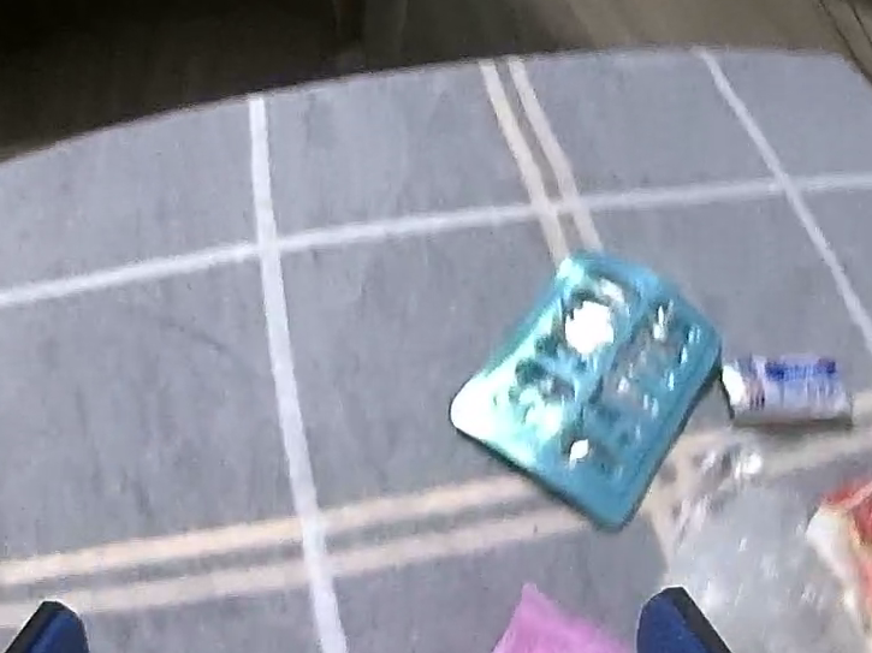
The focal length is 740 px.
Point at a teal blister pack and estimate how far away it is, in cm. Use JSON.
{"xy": [587, 396], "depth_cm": 24.6}
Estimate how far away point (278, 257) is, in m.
0.289
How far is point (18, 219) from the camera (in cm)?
30.2
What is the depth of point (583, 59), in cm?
34.9
